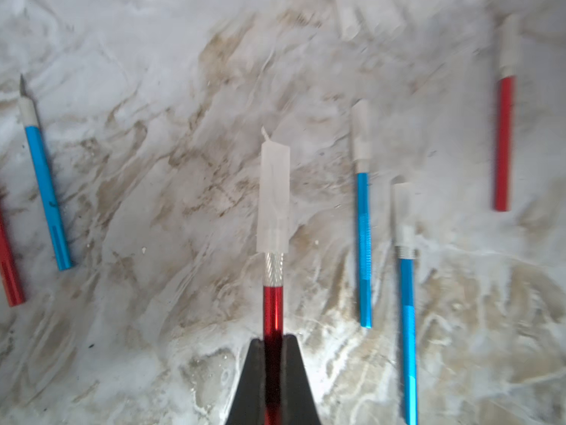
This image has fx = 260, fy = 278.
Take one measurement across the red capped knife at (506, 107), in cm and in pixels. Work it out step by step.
Real span ~ 15.5 cm
Edge pixels: (503, 211), (509, 15)
Apparent span = sqrt((509 - 503)**2 + (211 - 15)**2) = 196 px
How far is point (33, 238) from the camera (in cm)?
16.6
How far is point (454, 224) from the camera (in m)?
0.181
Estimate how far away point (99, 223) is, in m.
0.170
